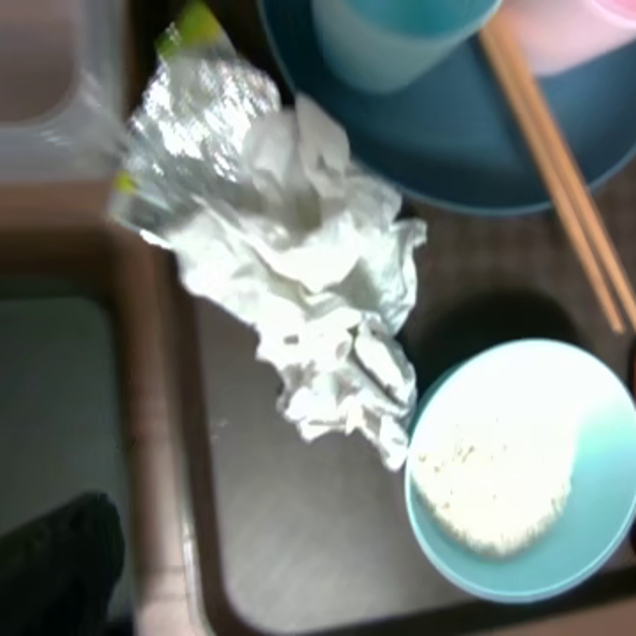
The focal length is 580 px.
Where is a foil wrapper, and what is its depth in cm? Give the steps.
Pixel: (244, 188)
Endpoints: (152, 83), (414, 391)
Span in the image = sqrt((414 - 152)^2 + (391 - 83)^2) = 404 px
True span ≈ 16.9 cm
Distance = focal length * true span / span in the image = 580 * 16.9 / 404 = 24.3 cm
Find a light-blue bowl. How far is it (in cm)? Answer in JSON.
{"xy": [534, 373], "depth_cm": 28.2}
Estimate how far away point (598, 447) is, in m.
0.295
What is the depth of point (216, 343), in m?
0.273
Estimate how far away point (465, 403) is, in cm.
28.8
